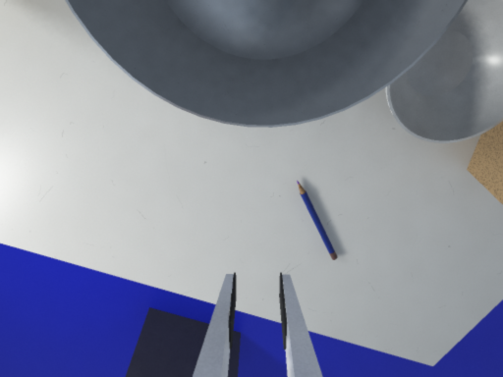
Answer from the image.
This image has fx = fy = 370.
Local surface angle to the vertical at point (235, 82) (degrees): 3
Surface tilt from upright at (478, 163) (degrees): 0
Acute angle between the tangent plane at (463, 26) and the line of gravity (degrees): 48
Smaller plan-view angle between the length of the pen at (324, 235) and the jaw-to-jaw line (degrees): 64
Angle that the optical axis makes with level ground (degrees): 60
